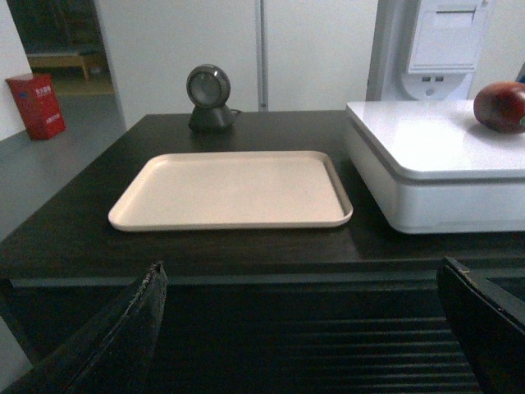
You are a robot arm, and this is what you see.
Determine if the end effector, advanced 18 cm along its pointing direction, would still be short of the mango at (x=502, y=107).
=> Yes.
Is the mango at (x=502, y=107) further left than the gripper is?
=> No.
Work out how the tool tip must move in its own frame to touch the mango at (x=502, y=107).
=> Right: 26.5 cm, down: 2.9 cm and forward: 31.2 cm.
